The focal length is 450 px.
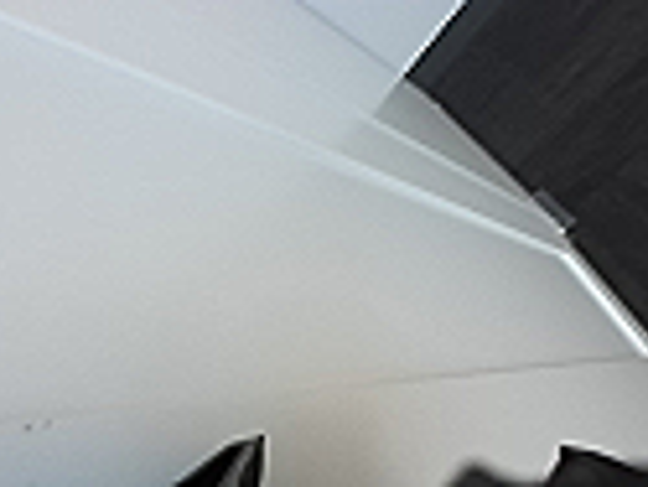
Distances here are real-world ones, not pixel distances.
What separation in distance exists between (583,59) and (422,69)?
15.75 inches

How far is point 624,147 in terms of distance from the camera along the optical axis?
2.884ft

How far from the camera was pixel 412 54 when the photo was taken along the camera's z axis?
1169mm

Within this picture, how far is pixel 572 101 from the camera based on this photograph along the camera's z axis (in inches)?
37.89

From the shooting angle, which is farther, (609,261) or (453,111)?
(453,111)

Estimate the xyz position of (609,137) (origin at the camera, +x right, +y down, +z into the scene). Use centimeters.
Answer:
(57.4, -21.4, 90.0)

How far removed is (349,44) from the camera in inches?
40.12

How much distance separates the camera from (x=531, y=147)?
100.7 cm

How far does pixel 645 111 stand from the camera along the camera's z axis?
864 mm

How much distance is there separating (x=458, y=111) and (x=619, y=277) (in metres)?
0.557

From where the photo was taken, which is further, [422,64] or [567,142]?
[422,64]

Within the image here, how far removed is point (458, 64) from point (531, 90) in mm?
231

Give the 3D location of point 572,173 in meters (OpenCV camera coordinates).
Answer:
(0.519, -0.146, 0.936)

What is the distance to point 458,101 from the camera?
116.8cm

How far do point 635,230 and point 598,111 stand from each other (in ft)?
0.860

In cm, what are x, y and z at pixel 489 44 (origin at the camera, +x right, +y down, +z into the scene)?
(41.7, -50.2, 113.2)

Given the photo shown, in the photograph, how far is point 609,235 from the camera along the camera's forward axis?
87.1cm

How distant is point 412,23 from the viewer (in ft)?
3.628

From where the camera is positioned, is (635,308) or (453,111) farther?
(453,111)

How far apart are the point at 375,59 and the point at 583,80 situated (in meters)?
0.455

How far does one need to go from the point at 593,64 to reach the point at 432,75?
0.402m
